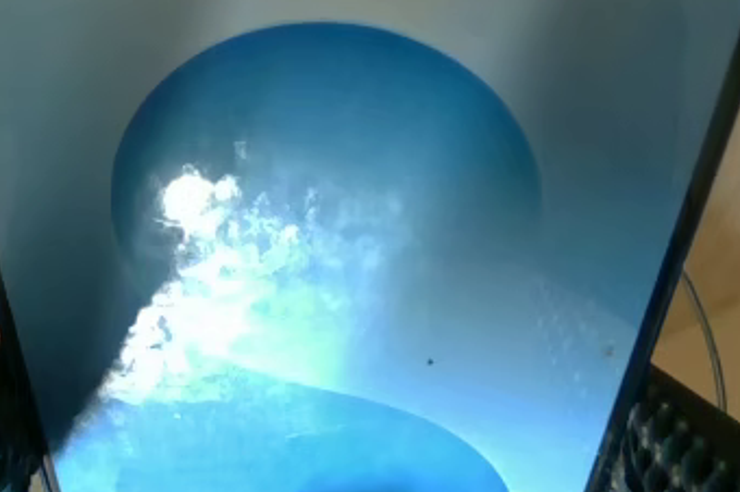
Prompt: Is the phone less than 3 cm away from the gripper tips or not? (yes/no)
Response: no

